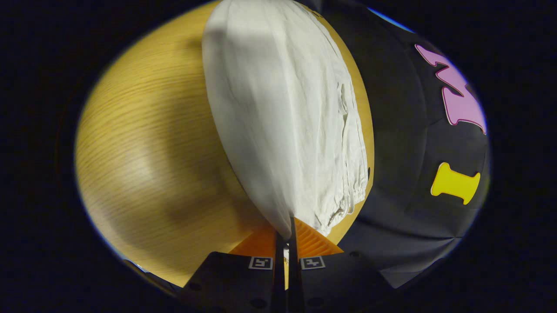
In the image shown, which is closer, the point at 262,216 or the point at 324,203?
the point at 262,216

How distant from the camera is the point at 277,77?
114 mm

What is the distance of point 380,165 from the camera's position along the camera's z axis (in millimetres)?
525

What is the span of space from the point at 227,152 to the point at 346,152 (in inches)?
8.34

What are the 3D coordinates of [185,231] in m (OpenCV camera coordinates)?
(-0.076, 0.065, 0.080)

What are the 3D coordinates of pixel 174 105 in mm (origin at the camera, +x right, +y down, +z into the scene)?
(-72, -42, 68)

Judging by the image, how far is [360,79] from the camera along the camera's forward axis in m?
0.388

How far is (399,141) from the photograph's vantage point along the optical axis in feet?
1.322

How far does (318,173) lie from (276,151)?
82 mm

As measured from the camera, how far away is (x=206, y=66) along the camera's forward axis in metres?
0.074

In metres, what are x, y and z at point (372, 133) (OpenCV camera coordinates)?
(0.380, -0.122, 0.472)

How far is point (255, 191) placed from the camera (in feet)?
0.378

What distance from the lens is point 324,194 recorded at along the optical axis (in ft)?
0.613

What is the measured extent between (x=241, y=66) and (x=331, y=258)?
0.174m

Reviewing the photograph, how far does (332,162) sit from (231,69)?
17.8 cm

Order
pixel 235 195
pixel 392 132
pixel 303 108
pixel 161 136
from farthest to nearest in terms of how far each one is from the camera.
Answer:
pixel 392 132
pixel 303 108
pixel 235 195
pixel 161 136

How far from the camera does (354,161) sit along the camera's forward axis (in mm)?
268

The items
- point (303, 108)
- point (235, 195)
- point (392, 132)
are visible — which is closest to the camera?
point (235, 195)

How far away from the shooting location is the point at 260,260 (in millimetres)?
64

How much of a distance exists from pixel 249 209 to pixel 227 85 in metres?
0.123

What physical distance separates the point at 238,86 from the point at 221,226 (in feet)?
0.438

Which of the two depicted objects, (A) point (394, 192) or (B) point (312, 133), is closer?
(B) point (312, 133)

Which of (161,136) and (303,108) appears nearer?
(161,136)
